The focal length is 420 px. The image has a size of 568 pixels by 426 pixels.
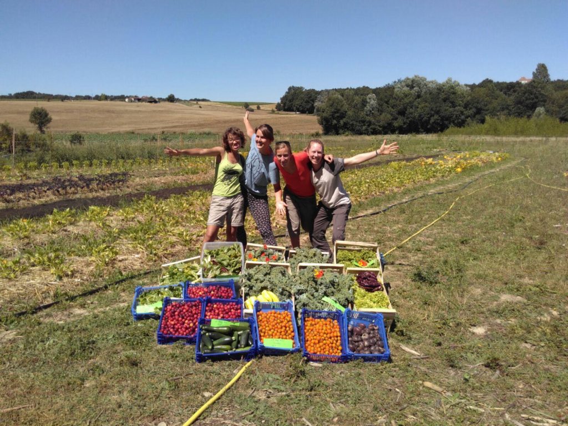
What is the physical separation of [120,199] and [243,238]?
8.17 meters

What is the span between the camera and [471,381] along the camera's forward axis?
405cm

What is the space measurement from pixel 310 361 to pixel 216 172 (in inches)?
126

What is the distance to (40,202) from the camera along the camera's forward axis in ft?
43.8

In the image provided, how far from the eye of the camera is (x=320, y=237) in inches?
264

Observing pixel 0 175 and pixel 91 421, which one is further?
pixel 0 175

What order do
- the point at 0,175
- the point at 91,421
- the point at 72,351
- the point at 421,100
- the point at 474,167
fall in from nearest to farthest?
the point at 91,421 → the point at 72,351 → the point at 0,175 → the point at 474,167 → the point at 421,100

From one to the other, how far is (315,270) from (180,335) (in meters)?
1.86

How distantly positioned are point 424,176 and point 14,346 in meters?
17.9

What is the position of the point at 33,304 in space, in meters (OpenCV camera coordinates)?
(-3.33, 1.22, 5.61)

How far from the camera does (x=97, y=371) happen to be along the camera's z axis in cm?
409

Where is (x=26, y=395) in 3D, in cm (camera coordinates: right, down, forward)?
(-226, 160, 371)

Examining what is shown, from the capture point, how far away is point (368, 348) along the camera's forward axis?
4430mm

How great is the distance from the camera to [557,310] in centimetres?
557

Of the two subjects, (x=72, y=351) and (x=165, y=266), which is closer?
(x=72, y=351)

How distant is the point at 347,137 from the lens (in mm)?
51719

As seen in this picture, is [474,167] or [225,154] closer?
[225,154]

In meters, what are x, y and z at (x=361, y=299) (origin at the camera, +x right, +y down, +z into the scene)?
(0.96, 1.08, 5.25)

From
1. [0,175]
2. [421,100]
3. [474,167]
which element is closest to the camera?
[0,175]

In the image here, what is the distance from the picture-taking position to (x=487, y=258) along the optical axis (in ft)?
25.3

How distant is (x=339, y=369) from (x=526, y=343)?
2.26 meters

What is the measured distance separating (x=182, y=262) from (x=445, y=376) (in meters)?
3.89

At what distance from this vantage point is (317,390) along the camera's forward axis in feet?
12.8
